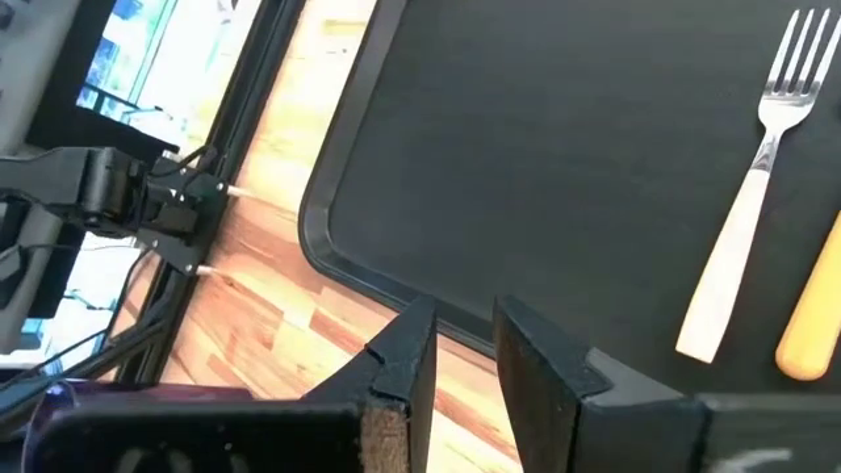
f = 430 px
Q1. For alignment with the fork @ (753, 171), how should the TCP move sideways and vertically in the tool frame?
A1. Translate 17.4 cm to the right and 0.7 cm up.

Q2. Distance the end effector must still advance to draw even with the fork @ (753, 171)?
A2. It's 14.2 cm.

